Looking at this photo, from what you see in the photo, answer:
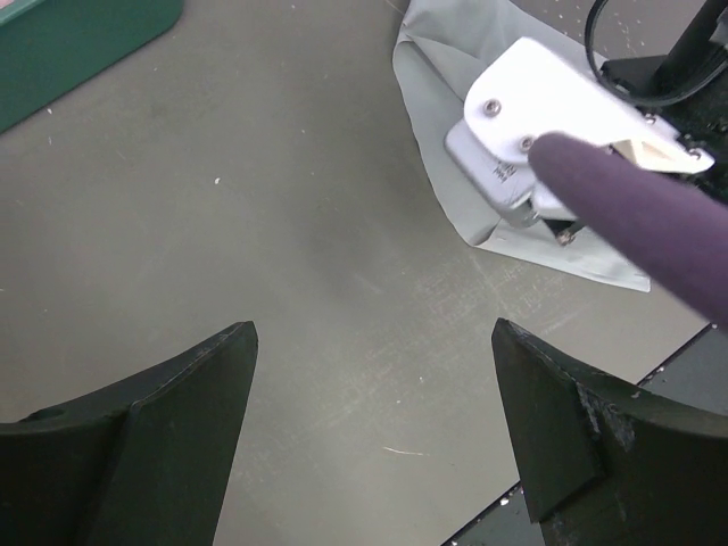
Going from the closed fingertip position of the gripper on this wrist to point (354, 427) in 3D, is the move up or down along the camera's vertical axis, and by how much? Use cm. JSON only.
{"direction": "down", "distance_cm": 8.2}

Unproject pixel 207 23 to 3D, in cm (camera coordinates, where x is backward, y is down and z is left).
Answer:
(-27.8, -15.8, 10.3)

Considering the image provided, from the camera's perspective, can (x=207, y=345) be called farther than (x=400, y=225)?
No

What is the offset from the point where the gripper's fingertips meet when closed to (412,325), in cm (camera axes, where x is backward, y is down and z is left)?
(-14.8, 1.6, -2.7)

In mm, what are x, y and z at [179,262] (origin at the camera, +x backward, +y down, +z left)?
(-278, -7, 120)

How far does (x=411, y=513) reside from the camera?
29.9 centimetres

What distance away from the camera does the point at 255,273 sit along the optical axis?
28.4cm

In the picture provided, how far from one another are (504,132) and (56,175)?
0.267 m

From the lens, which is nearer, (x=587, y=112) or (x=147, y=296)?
(x=587, y=112)

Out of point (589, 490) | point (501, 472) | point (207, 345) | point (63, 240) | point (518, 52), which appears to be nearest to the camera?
point (589, 490)

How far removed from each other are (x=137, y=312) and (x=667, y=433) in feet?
0.933

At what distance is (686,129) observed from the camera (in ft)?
0.509

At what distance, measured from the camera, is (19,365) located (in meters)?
0.267

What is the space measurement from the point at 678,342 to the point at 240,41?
36.9 centimetres

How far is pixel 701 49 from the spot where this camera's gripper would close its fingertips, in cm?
15.0

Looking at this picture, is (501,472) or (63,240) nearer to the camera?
(63,240)

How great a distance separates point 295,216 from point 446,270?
0.106 m

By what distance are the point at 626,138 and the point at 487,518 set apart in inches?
10.66

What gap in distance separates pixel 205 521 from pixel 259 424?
187 mm

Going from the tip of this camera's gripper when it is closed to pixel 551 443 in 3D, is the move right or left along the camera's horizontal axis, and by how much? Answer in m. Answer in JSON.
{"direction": "right", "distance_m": 0.040}

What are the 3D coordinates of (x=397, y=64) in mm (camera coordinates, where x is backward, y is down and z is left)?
(-293, -139, -18)

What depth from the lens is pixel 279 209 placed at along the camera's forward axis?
285mm

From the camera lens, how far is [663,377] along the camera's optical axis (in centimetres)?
31.9

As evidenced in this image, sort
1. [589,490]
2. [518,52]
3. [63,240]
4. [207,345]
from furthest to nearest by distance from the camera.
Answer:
[63,240], [518,52], [207,345], [589,490]

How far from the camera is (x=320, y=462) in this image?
0.291 metres

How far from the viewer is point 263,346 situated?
0.936ft

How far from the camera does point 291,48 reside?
0.285m
